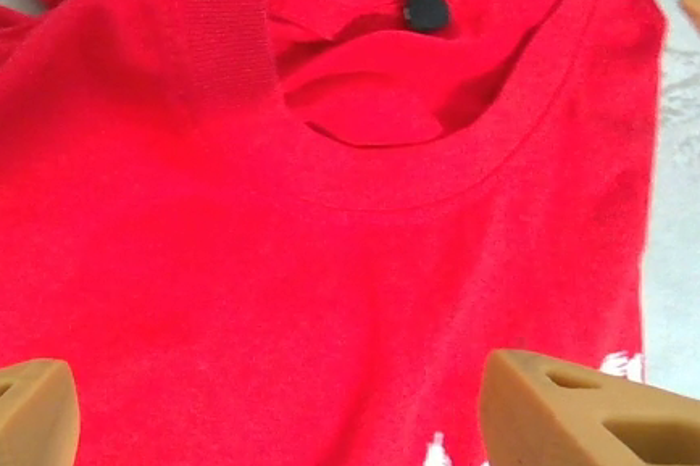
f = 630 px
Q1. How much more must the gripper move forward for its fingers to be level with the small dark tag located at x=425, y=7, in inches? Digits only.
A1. 5.2

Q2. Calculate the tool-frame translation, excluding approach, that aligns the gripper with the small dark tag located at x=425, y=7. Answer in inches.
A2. right: 1.9 / up: 1.0

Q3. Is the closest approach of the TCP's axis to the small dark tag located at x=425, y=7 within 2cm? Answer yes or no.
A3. No.

